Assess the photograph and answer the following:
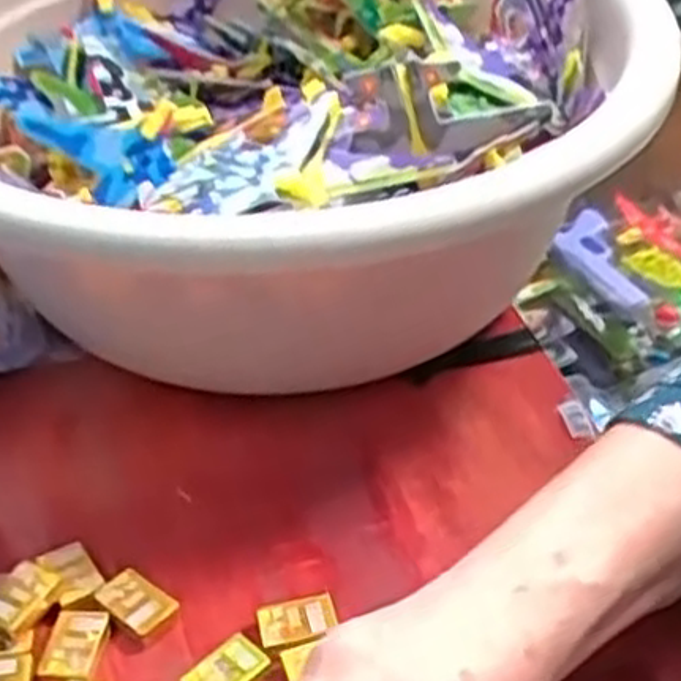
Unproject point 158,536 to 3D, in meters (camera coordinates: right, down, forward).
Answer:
(-0.066, 0.071, 0.368)

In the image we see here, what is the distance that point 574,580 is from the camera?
10.13 inches

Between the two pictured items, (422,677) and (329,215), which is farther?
(329,215)

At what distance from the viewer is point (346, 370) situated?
400mm

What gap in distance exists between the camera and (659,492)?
0.924ft

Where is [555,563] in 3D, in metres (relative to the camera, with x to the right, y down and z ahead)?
(0.057, 0.059, 0.263)

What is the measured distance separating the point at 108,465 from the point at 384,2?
0.276 meters

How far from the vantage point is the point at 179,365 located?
1.246ft

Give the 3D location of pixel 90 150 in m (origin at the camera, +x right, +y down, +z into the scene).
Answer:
(-0.103, -0.077, 0.441)

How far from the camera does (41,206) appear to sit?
1.060 feet

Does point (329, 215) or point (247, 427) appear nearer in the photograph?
point (329, 215)

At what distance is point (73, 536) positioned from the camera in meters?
0.365

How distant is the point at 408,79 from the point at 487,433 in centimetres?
14.0

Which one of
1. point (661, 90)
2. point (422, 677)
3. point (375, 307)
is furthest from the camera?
point (661, 90)

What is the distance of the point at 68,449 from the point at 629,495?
23.1 cm

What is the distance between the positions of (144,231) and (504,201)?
0.363ft

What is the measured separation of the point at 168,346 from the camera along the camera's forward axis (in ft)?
1.198

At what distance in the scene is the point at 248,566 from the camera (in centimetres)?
35.6

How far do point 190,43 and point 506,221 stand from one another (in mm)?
286

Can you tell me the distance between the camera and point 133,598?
34.1cm

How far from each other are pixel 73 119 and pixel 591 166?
0.747 feet

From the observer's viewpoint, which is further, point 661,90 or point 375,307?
point 661,90

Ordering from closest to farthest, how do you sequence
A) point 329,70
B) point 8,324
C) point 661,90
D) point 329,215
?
1. point 329,215
2. point 661,90
3. point 8,324
4. point 329,70
